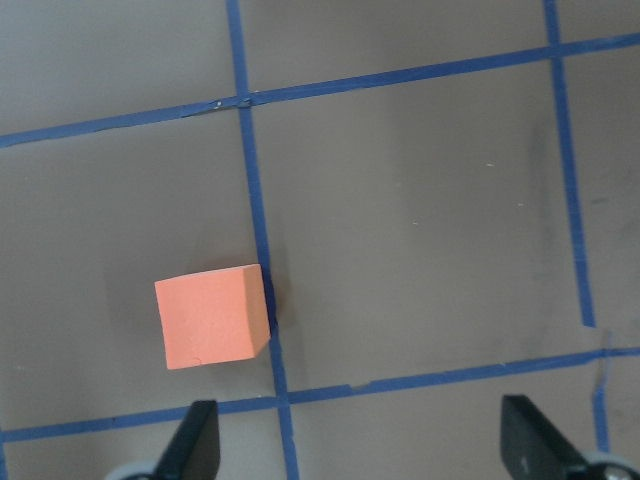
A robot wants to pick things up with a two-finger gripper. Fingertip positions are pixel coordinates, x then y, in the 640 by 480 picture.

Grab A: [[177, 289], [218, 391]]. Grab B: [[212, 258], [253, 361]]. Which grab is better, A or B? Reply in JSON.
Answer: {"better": "B", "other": "finger_hits_object"}

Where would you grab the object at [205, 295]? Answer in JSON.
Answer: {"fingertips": [[214, 255], [220, 368]]}

